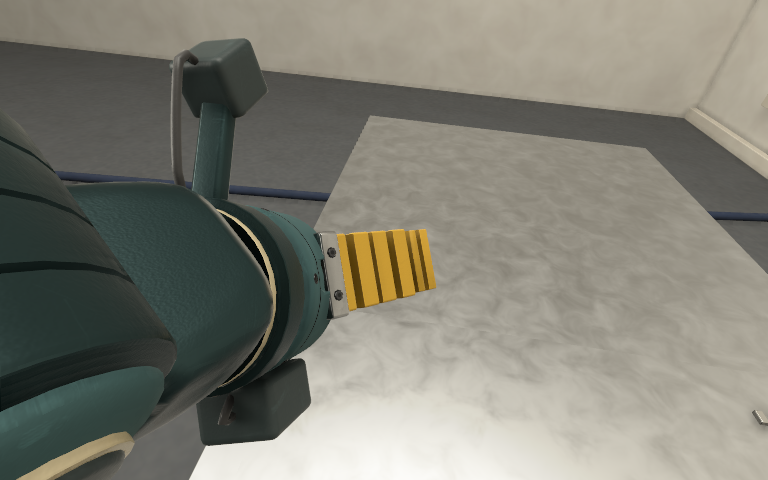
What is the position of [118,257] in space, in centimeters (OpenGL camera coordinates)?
(-6.3, -0.4, -9.4)

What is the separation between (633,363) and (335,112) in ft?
12.07

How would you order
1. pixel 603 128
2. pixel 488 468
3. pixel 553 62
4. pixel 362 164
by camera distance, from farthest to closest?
pixel 553 62 > pixel 603 128 > pixel 362 164 > pixel 488 468

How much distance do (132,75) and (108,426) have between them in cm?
545.0

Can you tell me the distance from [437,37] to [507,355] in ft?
14.80

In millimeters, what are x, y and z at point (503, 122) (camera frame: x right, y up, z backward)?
(1212, 1192, -4018)

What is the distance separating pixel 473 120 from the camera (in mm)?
4003

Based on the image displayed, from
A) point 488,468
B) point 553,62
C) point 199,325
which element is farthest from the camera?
point 553,62

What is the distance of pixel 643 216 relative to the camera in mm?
1027

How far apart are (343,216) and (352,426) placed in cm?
50.5

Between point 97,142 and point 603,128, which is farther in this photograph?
point 603,128

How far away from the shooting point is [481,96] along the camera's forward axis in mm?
4684

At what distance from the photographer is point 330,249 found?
0.17 meters

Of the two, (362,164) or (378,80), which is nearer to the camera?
(362,164)

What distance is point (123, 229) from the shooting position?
3.91 inches

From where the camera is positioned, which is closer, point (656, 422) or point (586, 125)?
point (656, 422)

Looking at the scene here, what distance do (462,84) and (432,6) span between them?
2.918ft

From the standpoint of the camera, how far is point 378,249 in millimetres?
194

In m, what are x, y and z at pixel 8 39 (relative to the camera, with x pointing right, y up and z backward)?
(-4.845, 2.587, -5.112)

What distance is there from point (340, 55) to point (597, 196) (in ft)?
13.98

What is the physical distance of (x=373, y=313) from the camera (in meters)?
0.69

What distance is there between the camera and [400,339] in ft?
2.14

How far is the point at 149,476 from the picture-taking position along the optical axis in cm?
122.6
